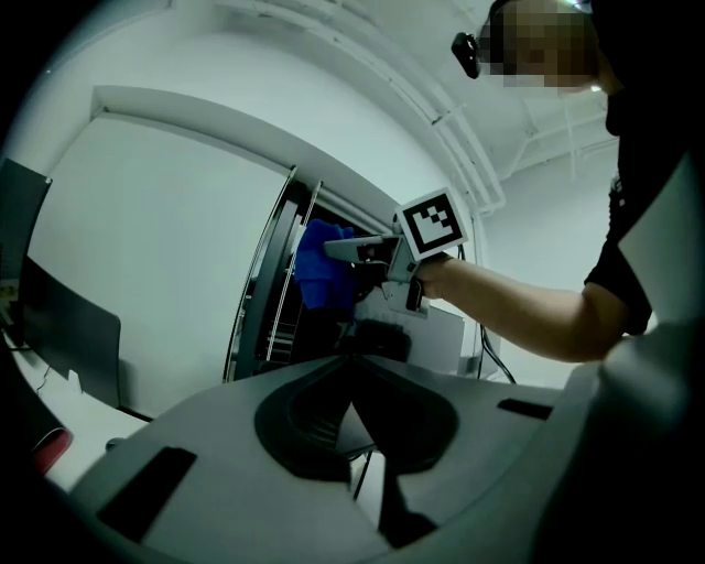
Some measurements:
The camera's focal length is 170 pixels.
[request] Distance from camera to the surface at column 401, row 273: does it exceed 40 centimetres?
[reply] no
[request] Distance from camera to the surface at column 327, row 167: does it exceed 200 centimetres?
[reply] no
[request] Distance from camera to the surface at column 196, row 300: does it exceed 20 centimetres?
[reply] yes
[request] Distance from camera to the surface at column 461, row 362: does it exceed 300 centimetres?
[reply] no
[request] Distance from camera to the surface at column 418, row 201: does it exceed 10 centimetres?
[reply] yes
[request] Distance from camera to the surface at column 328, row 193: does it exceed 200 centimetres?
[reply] no
